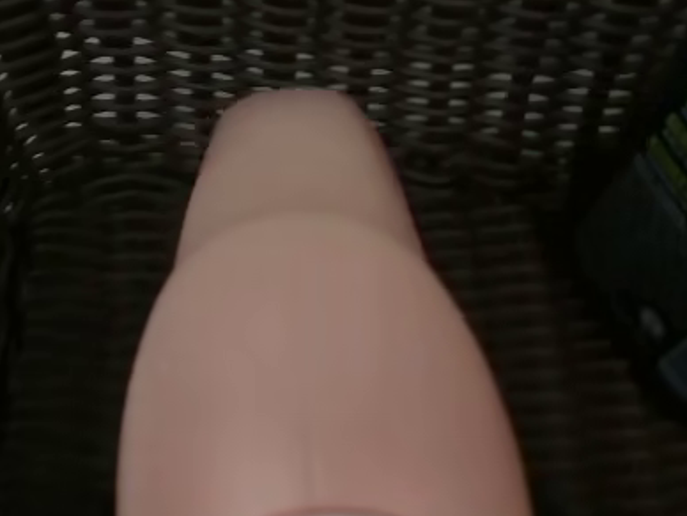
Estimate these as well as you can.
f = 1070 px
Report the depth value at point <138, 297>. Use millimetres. 276
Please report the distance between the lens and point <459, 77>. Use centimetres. 27.8
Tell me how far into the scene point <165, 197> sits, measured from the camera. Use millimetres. 289
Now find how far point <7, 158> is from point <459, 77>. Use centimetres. 11.8
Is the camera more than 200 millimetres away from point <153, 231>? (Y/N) Y
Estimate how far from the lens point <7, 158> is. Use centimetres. 27.2
